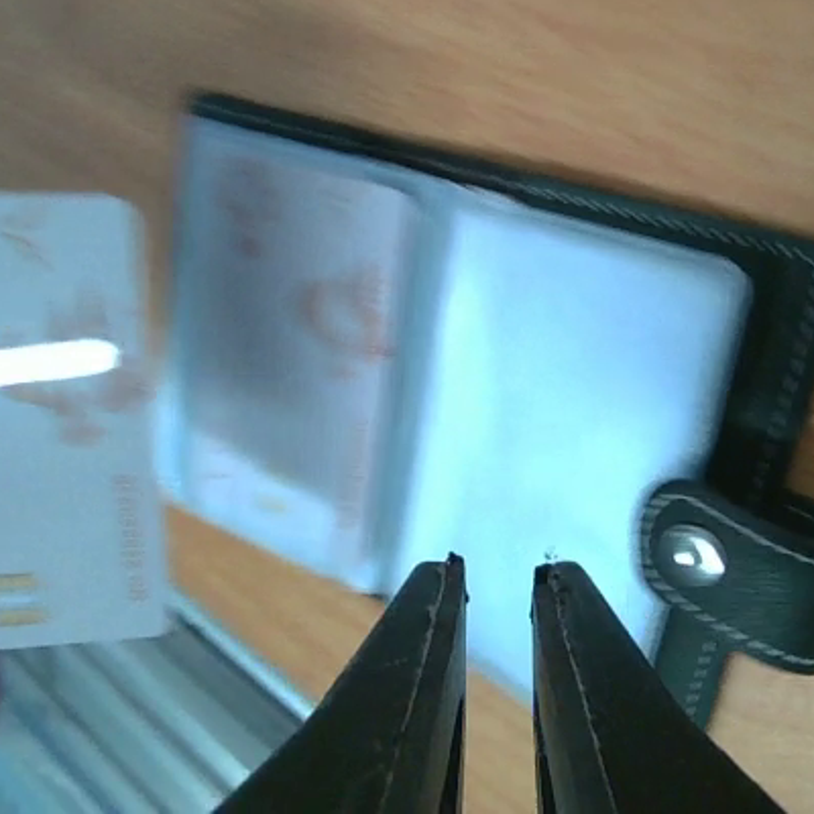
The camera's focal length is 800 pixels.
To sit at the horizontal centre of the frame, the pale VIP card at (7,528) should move right.
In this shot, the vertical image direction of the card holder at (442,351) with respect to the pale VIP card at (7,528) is up.
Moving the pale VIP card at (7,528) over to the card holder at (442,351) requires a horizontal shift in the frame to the right.
